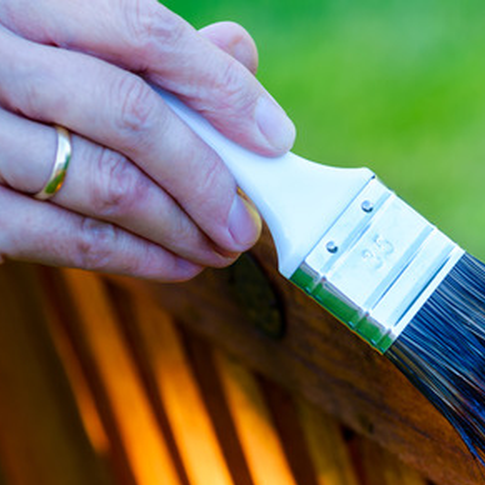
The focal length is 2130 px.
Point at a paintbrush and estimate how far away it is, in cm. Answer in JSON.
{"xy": [425, 300], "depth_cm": 54.9}
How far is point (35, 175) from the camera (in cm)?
55.5
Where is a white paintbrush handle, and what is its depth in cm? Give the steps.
Position in the image: (282, 189)
Edge pixels: (154, 87), (330, 224)
Size in the image = sqrt((330 - 154)^2 + (224 - 87)^2) = 223 px
Actual size ≈ 5.9 cm
Depth = focal length * actual size / size in the image = 2130 * 5.9 / 223 = 56.4 cm
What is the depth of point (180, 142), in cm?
55.9
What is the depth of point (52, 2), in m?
0.552
